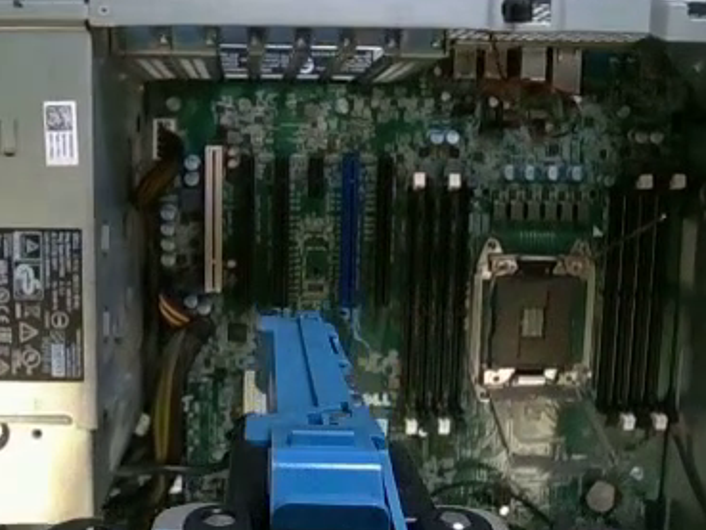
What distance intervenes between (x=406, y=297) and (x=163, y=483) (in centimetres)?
18.1

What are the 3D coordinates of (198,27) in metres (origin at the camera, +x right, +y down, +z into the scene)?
(-0.064, -0.098, 0.305)

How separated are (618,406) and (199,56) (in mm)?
337

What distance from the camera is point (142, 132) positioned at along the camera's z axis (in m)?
0.427

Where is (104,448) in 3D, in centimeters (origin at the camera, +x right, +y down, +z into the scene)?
(-11.2, 8.3, 33.0)

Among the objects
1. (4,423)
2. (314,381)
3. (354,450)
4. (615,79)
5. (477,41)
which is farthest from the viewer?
(615,79)

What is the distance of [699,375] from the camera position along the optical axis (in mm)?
477

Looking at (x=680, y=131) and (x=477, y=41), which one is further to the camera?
(x=680, y=131)

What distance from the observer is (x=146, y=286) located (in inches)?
17.16

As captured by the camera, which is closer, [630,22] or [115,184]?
[630,22]

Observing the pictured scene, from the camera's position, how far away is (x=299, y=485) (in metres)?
0.113

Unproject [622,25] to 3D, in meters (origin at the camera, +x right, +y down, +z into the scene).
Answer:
(0.107, -0.096, 0.314)

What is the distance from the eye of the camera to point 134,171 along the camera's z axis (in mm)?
403

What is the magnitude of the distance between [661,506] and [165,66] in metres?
0.414

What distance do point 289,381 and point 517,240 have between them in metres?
0.336

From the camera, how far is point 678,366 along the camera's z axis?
498mm

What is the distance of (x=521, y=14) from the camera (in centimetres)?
30.8

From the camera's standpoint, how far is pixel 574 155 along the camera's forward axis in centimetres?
47.7

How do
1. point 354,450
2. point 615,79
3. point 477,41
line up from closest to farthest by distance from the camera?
point 354,450, point 477,41, point 615,79

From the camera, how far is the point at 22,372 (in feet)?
0.982

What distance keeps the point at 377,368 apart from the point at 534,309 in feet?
0.342

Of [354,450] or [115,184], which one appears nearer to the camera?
[354,450]

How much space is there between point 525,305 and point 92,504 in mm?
286
